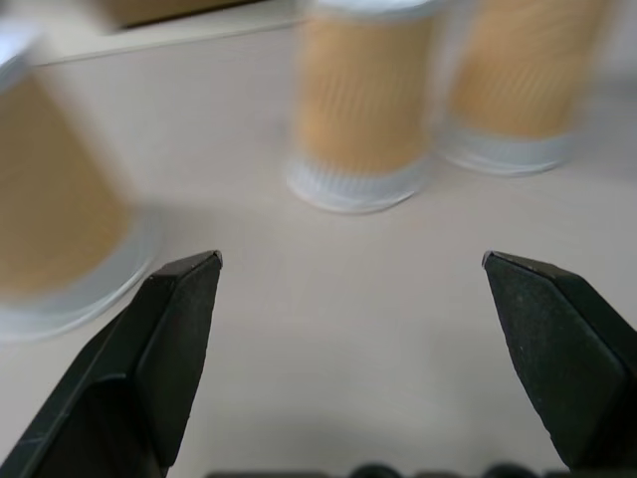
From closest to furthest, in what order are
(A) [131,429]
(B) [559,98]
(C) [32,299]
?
(A) [131,429], (C) [32,299], (B) [559,98]

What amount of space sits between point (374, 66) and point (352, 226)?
75mm

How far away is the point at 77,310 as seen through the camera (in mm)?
168

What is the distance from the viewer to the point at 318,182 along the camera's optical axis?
0.21m

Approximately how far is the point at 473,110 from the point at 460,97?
0.037ft

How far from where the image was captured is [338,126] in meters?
0.18

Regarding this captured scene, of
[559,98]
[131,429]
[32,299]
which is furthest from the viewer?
[559,98]

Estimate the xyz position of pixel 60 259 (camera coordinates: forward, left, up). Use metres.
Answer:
(0.152, 0.101, -0.008)

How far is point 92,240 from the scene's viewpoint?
0.16 m

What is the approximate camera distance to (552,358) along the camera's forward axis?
0.243 feet

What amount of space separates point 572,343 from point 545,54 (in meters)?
0.17

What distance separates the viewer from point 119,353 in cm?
6.0

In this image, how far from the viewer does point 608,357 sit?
0.198 feet

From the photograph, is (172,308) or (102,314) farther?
(102,314)

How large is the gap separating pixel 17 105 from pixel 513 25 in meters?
0.20

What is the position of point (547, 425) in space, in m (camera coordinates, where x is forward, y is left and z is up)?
(0.076, -0.044, -0.036)

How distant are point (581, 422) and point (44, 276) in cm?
17.6

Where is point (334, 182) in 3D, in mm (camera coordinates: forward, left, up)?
(203, -8, 29)

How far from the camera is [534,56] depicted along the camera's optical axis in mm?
186

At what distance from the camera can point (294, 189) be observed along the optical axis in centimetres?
21.7

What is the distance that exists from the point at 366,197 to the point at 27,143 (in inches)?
5.65

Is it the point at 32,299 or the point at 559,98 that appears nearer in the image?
the point at 32,299

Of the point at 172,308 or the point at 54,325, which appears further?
the point at 54,325
